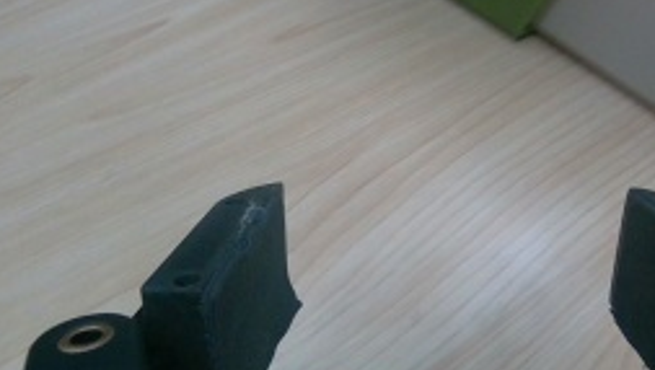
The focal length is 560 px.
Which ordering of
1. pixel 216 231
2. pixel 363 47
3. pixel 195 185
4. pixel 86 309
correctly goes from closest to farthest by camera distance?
1. pixel 216 231
2. pixel 86 309
3. pixel 195 185
4. pixel 363 47

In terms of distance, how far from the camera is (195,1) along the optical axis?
1.045 ft

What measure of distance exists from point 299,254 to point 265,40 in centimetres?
13.0

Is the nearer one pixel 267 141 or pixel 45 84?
pixel 267 141

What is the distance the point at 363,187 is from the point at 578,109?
0.10m

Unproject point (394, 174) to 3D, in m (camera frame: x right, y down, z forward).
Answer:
(0.026, -0.004, 0.217)

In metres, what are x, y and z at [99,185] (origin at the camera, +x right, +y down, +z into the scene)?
(-0.090, 0.000, 0.238)

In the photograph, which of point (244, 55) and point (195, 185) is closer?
point (195, 185)

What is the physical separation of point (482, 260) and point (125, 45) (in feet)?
0.70

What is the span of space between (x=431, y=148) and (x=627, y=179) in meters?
0.08

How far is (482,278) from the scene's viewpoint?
18.2 cm

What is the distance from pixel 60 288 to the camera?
20.7 cm

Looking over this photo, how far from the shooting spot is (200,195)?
0.741 ft

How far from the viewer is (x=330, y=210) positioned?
0.21 metres

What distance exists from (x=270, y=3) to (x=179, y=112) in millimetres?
87

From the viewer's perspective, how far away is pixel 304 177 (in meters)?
0.22

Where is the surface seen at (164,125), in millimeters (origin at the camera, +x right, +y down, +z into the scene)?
(-69, -25, 256)

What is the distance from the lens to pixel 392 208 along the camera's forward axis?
0.21 metres

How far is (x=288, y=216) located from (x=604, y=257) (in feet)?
0.37

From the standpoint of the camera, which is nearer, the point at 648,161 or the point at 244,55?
the point at 648,161

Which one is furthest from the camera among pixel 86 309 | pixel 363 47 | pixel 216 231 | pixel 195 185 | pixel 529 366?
pixel 363 47

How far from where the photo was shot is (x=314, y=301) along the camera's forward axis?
18.7cm

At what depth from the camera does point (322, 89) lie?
10.08 inches
